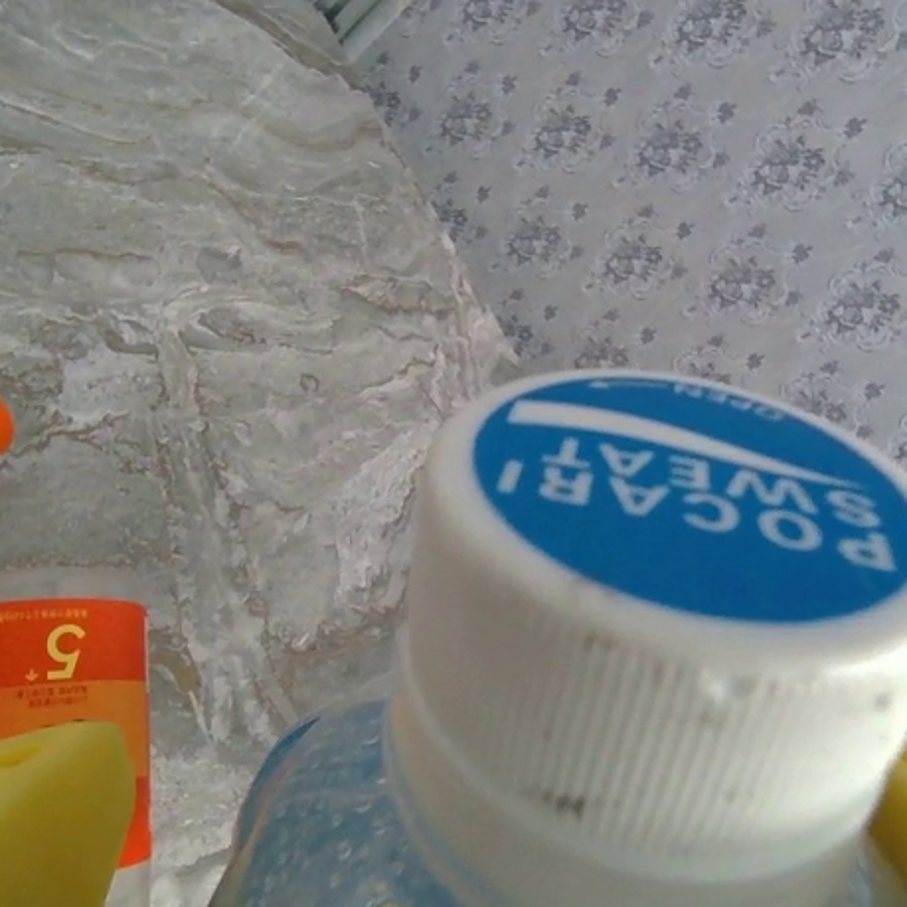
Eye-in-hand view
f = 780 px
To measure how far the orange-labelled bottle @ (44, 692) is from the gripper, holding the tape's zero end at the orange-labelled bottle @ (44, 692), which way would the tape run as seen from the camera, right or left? right
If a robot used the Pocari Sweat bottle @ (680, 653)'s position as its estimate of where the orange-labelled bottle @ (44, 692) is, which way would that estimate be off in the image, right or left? right
